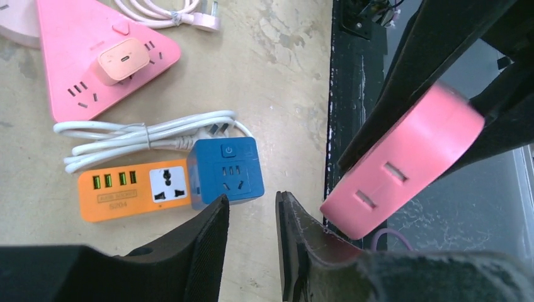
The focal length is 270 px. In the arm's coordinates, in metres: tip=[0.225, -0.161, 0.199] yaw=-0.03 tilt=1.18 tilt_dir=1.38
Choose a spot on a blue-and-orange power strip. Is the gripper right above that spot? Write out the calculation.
Blue-and-orange power strip: at (169, 182)
Going straight down, the gripper lands at: (256, 197)
Offset right in the image ≈ -0.043 m
Offset up in the image ≈ 0.033 m
Image right, in the arm's axes = (cos(yaw), sin(yaw)) = (cos(-0.03), sin(-0.03)) = (1.000, -0.030)
Image up, in the arm's axes = (-sin(yaw), cos(yaw)) = (0.030, 1.000)
Move = offset right · image right + offset up · image up = -0.043 · (1.000, -0.030) + 0.033 · (0.030, 1.000) = (-0.042, 0.034) m
Target = tip + move = (0.225, -0.161) + (-0.042, 0.034) = (0.183, -0.127) m
Distance to move = √((-0.042)² + 0.034²) = 0.054 m
Lined up (within 0.02 m)? 0.054 ≥ 0.02, so no
